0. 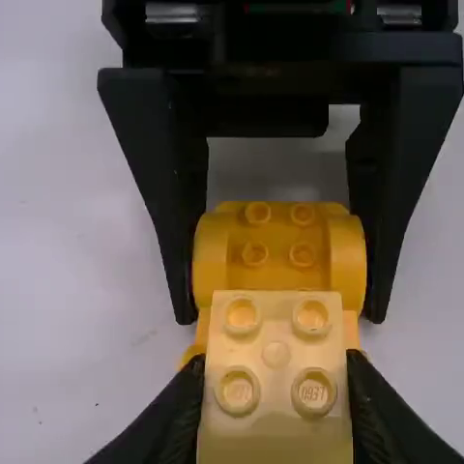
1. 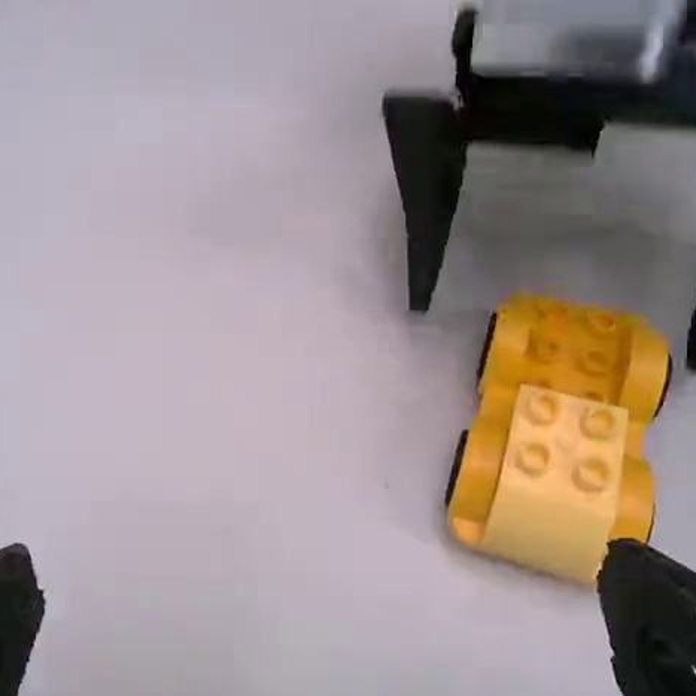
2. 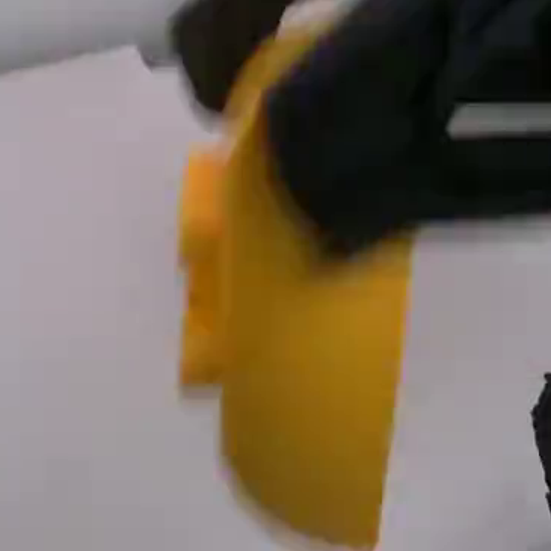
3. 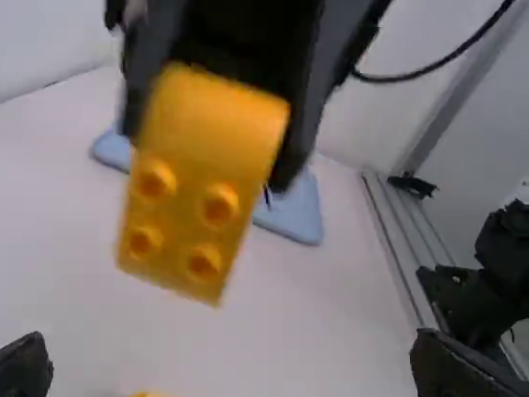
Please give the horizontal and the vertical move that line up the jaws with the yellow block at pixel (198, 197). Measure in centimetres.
Move the gripper 0.8 cm left and 3.8 cm up.
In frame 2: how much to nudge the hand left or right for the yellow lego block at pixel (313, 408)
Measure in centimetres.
Looks like 0.6 cm right.
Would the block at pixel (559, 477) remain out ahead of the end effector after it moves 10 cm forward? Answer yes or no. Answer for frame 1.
no
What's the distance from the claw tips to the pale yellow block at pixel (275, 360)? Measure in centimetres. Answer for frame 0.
Around 1.4 cm, I'd say.
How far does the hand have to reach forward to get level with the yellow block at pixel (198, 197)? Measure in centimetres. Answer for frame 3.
0.9 cm or so.
